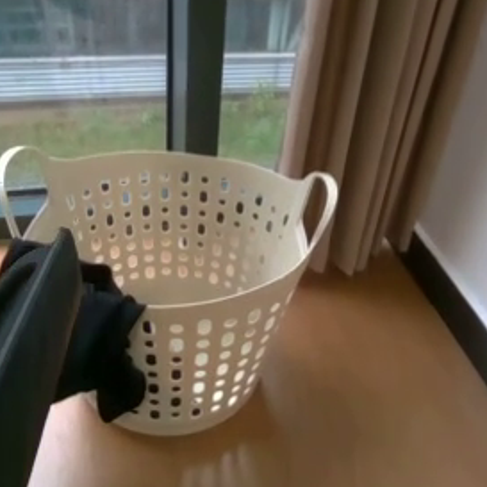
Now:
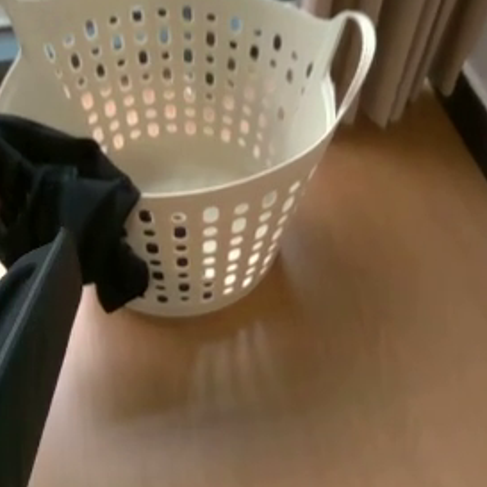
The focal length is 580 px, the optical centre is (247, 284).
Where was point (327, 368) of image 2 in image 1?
[307, 486]
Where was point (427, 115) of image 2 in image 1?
[388, 270]
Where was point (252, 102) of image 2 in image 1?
[237, 249]
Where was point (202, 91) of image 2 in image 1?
[194, 240]
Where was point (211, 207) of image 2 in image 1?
[205, 320]
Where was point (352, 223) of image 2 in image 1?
[326, 356]
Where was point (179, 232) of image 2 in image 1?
[175, 343]
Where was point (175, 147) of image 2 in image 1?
[169, 286]
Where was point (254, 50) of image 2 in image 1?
[239, 206]
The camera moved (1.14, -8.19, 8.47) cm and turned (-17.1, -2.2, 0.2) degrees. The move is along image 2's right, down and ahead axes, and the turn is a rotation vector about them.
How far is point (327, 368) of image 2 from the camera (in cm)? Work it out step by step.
In image 1: (307, 486)
Lens distortion: small
Corrected for the turn = (307, 486) rotated by (17.1, 2.2, -0.2) degrees = (326, 306)
Shift in y = 306 - 368 = -62 px
Pixels from centre = 306 - 284 = 22 px
Depth = (focal length * move down - pixels from centre * move ahead) / shift = (580 * (-8.19) - 22 * 8.47) / (-62) = (-4750.2 - 186.34) / (-62) = -4936.54 / (-62) = 79.6 cm
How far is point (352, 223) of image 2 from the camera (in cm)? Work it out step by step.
In image 1: (326, 356)
Lens distortion: small
Corrected for the turn = (326, 356) rotated by (17.1, 2.2, -0.2) degrees = (350, 181)
Shift in y = 181 - 223 = -42 px
Pixels from centre = 181 - 284 = -103 px
Depth = (focal length * move down - pixels from centre * move ahead) / shift = (580 * (-8.19) - (-103) * 8.47) / (-42) = (-4750.2 - (-872.41)) / (-42) = -3877.79 / (-42) = 92.3 cm
